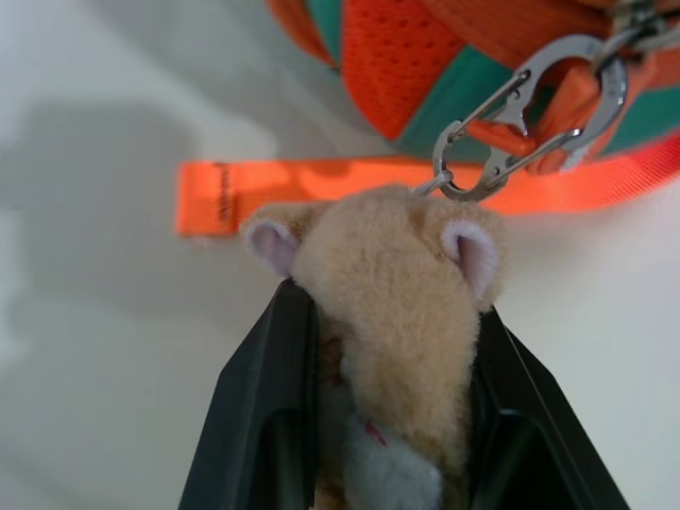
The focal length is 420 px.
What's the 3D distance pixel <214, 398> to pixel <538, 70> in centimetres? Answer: 7.6
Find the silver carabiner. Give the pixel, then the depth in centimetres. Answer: <531, 122>, 7.9 centimetres
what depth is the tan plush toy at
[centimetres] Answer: 6.4
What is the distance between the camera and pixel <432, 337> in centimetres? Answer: 6.3
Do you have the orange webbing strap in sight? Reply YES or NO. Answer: YES.
